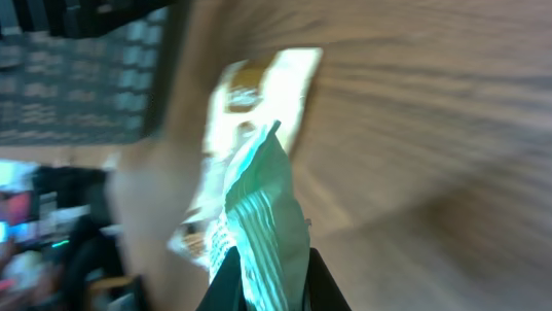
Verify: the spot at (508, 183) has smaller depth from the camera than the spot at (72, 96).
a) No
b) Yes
b

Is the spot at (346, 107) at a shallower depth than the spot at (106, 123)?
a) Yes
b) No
a

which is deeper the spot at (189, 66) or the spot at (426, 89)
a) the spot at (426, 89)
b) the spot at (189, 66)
b

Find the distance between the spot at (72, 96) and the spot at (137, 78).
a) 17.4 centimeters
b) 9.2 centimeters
b

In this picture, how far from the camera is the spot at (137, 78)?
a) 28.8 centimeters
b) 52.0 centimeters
b

